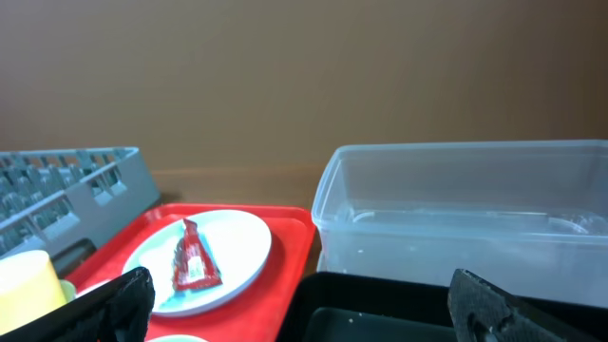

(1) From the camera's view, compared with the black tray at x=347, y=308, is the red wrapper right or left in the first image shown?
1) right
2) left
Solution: 2
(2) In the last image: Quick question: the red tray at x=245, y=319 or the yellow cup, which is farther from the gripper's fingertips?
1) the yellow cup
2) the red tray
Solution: 1
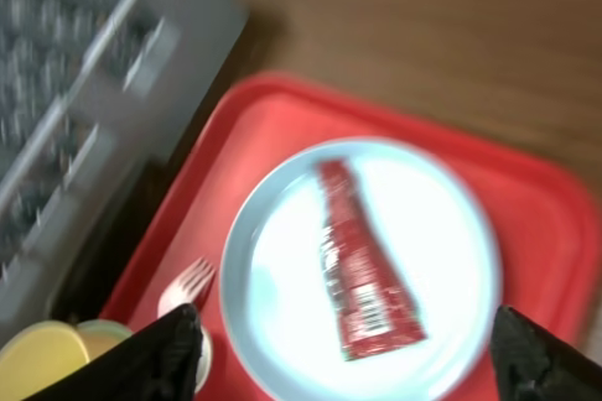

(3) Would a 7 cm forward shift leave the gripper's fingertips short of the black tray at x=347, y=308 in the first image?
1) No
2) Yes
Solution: 2
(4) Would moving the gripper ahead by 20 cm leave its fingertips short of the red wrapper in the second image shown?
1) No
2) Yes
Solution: 1
